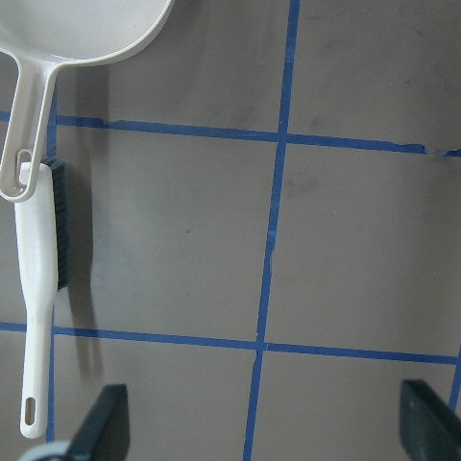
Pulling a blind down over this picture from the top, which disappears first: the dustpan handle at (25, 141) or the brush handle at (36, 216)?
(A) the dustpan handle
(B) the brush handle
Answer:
A
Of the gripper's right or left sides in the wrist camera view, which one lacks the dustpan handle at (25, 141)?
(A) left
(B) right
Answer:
B
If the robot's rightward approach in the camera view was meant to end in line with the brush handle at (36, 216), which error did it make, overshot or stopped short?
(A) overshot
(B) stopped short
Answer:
A
